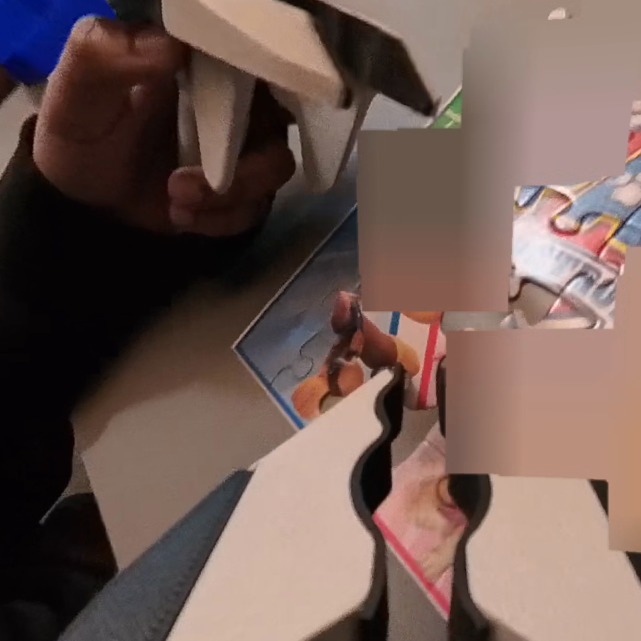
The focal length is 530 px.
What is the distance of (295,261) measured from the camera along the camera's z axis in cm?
26.9

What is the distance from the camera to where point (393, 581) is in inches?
6.13

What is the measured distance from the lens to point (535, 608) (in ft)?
0.199

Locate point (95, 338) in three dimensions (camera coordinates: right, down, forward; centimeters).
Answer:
(-11.6, 1.5, 31.8)

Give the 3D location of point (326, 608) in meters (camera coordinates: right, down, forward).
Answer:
(0.001, 0.038, 0.066)

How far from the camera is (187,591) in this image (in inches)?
2.84

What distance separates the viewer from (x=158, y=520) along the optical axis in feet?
0.774

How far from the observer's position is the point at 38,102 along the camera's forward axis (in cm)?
63.9

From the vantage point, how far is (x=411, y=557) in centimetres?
15.6

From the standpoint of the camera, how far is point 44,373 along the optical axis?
0.312m

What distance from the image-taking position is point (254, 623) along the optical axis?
6.6cm

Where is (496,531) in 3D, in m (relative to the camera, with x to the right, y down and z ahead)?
(0.027, 0.033, 0.074)
